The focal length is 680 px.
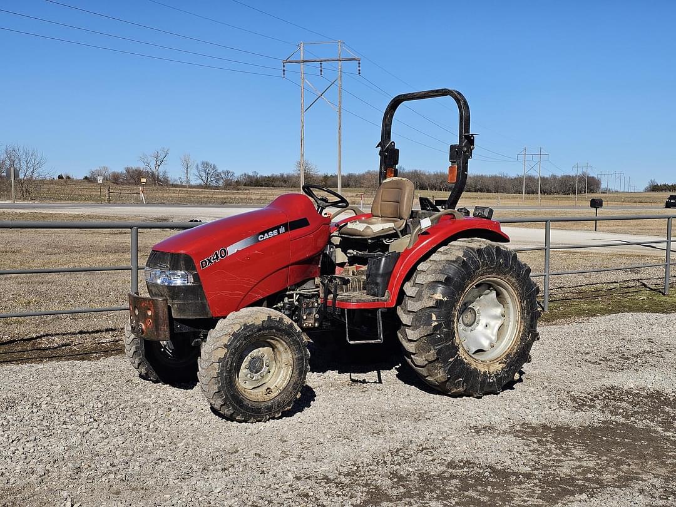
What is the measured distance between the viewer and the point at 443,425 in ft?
15.0

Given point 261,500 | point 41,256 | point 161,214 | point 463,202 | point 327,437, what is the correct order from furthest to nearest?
point 463,202 > point 161,214 > point 41,256 > point 327,437 > point 261,500

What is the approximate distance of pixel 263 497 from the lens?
3473 millimetres

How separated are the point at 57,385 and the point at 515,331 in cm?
368

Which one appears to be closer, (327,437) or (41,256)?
(327,437)

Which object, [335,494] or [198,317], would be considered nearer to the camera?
[335,494]

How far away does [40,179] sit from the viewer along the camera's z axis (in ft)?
196

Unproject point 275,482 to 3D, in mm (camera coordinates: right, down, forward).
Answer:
(-337, 1237, 3650)

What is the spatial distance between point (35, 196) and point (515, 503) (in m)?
50.6

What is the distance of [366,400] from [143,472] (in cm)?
187

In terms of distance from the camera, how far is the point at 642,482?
3.69m

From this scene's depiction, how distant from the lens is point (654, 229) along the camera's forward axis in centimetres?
2844

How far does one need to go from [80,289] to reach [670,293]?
9.24 m

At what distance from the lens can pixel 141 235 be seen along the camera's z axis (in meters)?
22.3

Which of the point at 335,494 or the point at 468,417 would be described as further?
the point at 468,417

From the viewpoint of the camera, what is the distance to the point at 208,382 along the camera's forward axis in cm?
427

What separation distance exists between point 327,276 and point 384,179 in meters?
1.37

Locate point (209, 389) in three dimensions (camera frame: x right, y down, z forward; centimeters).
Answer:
(-82, 86, 428)

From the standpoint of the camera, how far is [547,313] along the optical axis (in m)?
8.89

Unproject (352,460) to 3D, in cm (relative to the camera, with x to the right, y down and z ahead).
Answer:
(8, 122, 398)

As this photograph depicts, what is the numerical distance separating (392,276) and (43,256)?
12.2 m

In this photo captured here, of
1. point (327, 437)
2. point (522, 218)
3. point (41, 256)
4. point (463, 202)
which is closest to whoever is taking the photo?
point (327, 437)

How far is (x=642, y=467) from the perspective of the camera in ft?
12.8
